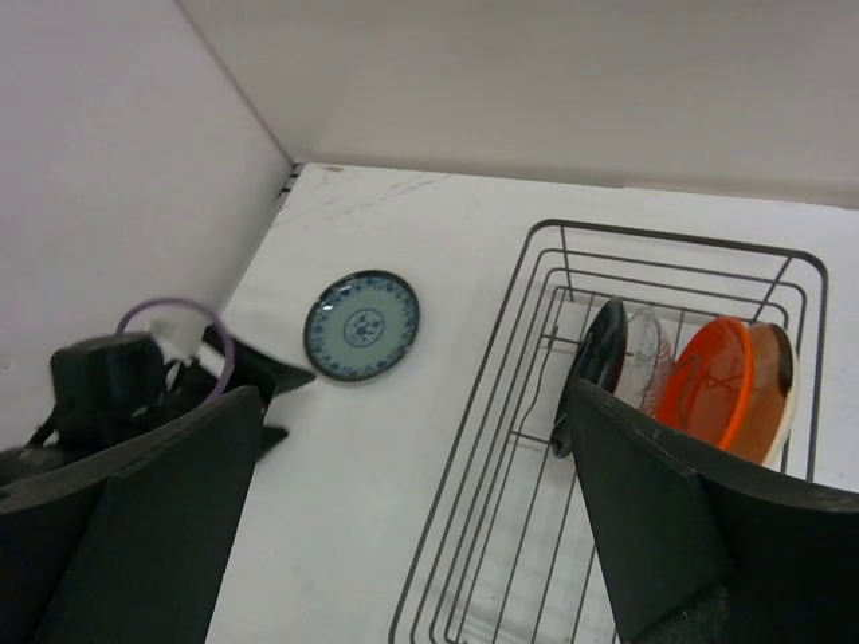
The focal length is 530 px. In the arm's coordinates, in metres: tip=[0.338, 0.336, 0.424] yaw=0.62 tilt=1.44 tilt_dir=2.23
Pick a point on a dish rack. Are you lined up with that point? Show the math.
Dish rack: at (505, 566)
Spot straight below the gripper: (546, 571)
Error right in the image ≈ -0.037 m
Error up in the image ≈ 0.005 m
Image right, in the arm's axes = (cos(yaw), sin(yaw)) = (cos(0.62), sin(0.62)) = (0.814, 0.581)
Image up, in the arm's axes = (-sin(yaw), cos(yaw)) = (-0.581, 0.814)
Move = error right × image right + error up × image up = -0.037 × (0.814, 0.581) + 0.005 × (-0.581, 0.814) = (-0.033, -0.017) m
New position = tip + move = (0.338, 0.336) + (-0.033, -0.017) = (0.305, 0.319) m
Length of the move = √((-0.033)² + (-0.017)²) = 0.037 m
Lined up (within 0.02 m)? 0.037 ≥ 0.02, so no
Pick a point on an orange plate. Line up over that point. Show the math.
Orange plate: at (705, 401)
Spot straight below the gripper: (546, 571)
Error right in the image ≈ 0.147 m
Error up in the image ≈ 0.110 m
Image right, in the arm's axes = (cos(yaw), sin(yaw)) = (cos(0.62), sin(0.62)) = (0.814, 0.581)
Image up, in the arm's axes = (-sin(yaw), cos(yaw)) = (-0.581, 0.814)
Move = error right × image right + error up × image up = 0.147 × (0.814, 0.581) + 0.110 × (-0.581, 0.814) = (0.056, 0.175) m
New position = tip + move = (0.338, 0.336) + (0.056, 0.175) = (0.394, 0.511) m
Length of the move = √(0.056² + 0.175²) = 0.184 m
Lined up before moving (within 0.02 m)? 0.184 ≥ 0.02, so no
